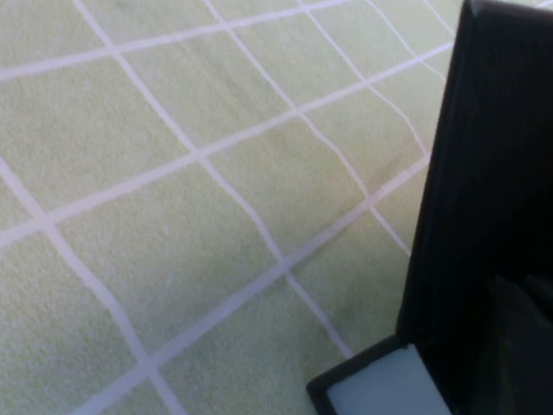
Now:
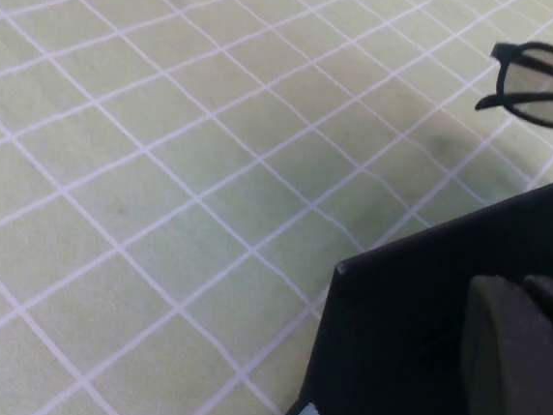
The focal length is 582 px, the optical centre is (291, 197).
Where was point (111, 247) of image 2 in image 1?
[103, 45]
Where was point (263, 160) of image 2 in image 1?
[308, 10]
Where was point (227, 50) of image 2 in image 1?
out of view
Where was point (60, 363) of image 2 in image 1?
[7, 185]
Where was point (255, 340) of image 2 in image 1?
[302, 225]
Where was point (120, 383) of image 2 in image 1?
[106, 238]
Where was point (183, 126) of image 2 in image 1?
out of view
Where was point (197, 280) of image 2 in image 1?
[225, 126]
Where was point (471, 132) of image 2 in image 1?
hidden
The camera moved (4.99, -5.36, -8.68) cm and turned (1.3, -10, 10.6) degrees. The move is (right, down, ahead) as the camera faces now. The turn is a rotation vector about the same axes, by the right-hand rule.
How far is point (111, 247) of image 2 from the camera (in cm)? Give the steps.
In image 1: (103, 45)
Lens distortion: small
Corrected for the turn = (103, 45) rotated by (-1.3, 10, -10.6) degrees = (188, 91)
Parallax in y = 91 - 247 = -156 px
Pixels from centre = 91 - 197 = -106 px
Depth = (focal length * move down - pixels from centre * move ahead) / parallax = (582 * (-5.36) - (-106) * (-8.68)) / (-156) = (-3119.52 - 920.08) / (-156) = -4039.6 / (-156) = 25.9 cm
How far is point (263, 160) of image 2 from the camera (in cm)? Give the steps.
In image 1: (308, 10)
Lens distortion: small
Corrected for the turn = (308, 10) rotated by (-1.3, 10, -10.6) degrees = (376, 12)
Parallax in y = 12 - 160 = -148 px
Pixels from centre = 12 - 197 = -185 px
Depth = (focal length * move down - pixels from centre * move ahead) / parallax = (582 * (-5.36) - (-185) * (-8.68)) / (-148) = (-3119.52 - 1605.8) / (-148) = -4725.32 / (-148) = 31.9 cm
